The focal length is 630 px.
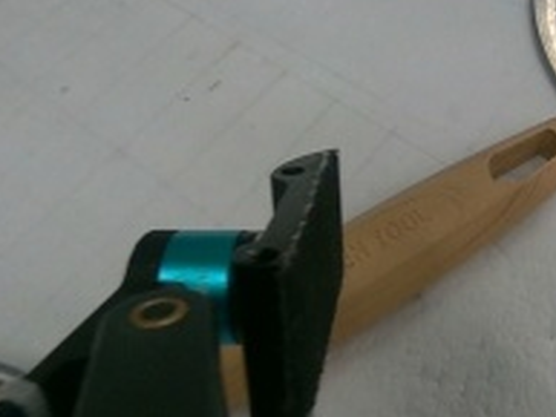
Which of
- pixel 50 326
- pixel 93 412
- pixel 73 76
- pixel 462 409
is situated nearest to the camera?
pixel 93 412

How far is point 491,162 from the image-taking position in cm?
14.7

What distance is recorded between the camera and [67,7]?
0.711ft

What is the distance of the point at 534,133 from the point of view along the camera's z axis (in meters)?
0.151

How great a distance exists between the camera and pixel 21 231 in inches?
7.03

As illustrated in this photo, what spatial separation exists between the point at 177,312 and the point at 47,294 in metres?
0.107

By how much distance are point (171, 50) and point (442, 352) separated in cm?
12.3

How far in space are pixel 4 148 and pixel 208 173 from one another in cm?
6.0

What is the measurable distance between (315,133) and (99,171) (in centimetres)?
5.9

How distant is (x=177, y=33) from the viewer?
0.204 m

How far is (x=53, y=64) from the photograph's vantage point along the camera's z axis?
0.675 ft

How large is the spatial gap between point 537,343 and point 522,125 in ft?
0.203

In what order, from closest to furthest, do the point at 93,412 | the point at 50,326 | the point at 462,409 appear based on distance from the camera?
1. the point at 93,412
2. the point at 462,409
3. the point at 50,326

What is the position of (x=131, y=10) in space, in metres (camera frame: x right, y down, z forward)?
(-0.046, -0.064, 0.212)

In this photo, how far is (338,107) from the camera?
0.588 ft

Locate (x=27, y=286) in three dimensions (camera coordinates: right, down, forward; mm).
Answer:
(-60, 19, 170)

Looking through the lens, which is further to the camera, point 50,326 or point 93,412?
point 50,326

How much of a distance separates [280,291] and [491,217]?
8.4cm

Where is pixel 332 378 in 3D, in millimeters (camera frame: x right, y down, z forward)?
(13, 38, 143)

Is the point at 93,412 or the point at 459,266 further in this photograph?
the point at 459,266

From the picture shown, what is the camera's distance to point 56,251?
0.174 meters

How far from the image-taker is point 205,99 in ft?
0.621

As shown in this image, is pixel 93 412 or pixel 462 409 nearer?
pixel 93 412
